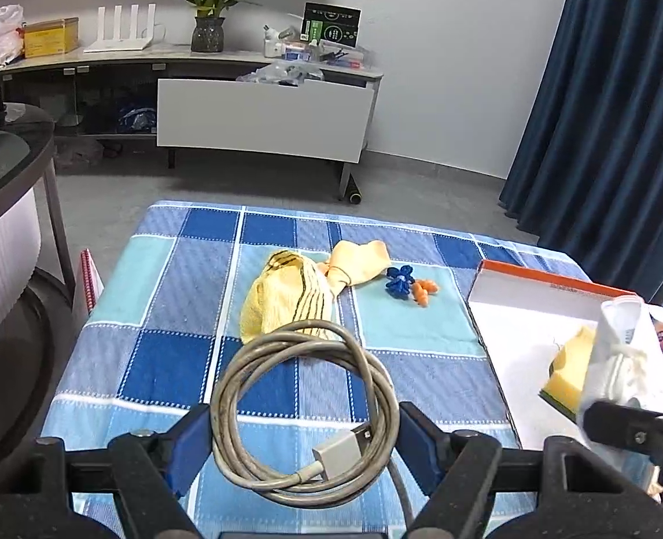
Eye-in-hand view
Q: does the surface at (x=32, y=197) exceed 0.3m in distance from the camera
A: yes
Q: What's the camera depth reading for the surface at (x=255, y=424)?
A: 0.263m
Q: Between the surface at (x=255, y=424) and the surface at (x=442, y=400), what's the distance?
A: 0.142m
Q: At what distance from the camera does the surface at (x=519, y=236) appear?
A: 1.570m
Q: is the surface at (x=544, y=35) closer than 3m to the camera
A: yes
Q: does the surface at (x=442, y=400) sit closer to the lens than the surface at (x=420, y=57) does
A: yes
